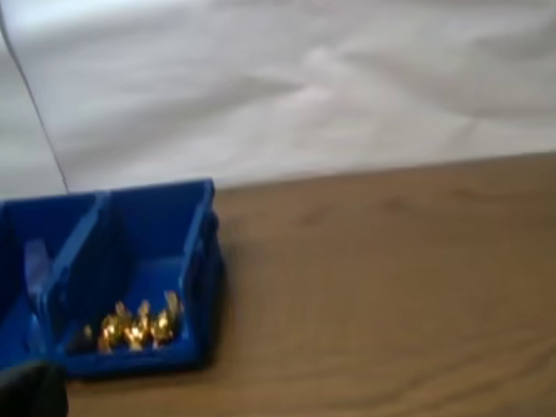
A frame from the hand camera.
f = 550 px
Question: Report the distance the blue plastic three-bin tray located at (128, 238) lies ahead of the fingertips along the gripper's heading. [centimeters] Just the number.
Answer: 34.7

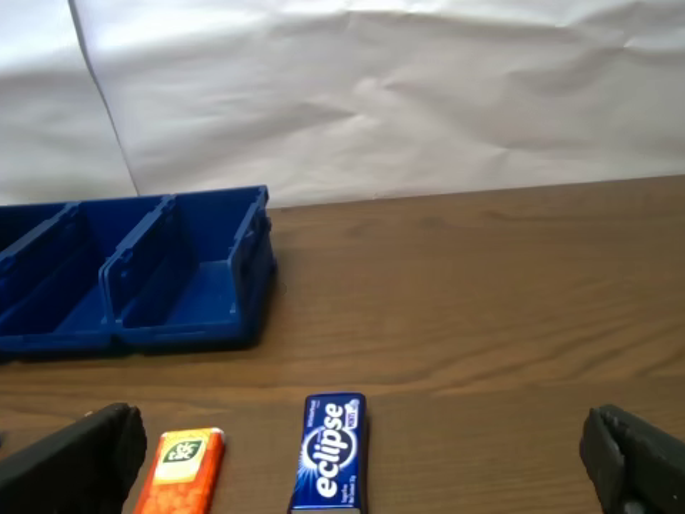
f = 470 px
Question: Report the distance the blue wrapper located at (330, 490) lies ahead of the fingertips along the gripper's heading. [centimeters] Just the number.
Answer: 8.4

